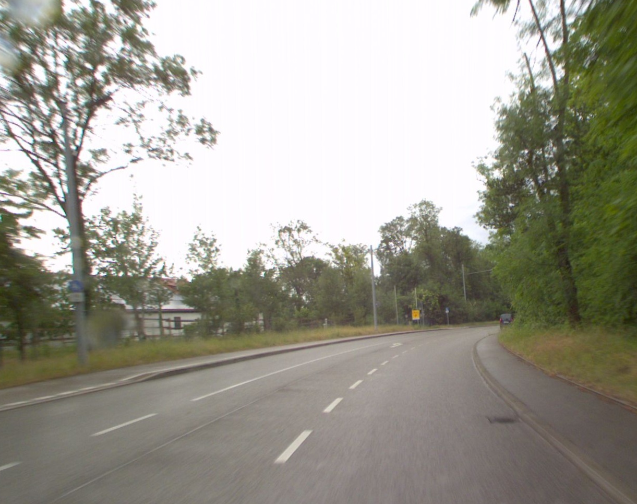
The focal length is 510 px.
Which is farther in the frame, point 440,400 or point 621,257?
point 621,257

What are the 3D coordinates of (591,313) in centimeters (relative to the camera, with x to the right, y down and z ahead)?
(756, 164, 1303)

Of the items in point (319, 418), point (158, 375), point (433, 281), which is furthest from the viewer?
point (433, 281)

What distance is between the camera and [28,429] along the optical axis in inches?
299

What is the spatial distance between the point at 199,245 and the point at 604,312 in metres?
28.2

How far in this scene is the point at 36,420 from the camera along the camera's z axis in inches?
326

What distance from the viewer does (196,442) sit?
6290mm

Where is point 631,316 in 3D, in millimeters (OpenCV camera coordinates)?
(8427, 1675, 12559)

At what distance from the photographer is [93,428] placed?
7434 millimetres

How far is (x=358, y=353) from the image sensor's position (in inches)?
869

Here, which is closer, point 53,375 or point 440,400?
point 440,400

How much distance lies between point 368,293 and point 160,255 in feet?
117

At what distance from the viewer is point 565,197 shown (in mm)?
15476

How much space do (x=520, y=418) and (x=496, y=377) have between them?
4223 millimetres

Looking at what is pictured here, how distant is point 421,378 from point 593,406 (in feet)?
18.9

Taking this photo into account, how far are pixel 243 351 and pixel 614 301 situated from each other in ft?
56.6

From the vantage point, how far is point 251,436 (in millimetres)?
6553

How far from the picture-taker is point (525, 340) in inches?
645

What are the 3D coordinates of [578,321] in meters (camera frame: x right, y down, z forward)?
(7.88, 2.04, 14.29)

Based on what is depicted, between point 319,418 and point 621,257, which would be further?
point 621,257

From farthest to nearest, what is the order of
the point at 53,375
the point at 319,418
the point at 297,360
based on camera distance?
1. the point at 297,360
2. the point at 53,375
3. the point at 319,418

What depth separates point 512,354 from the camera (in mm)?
16362

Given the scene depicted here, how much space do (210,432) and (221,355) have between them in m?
15.1
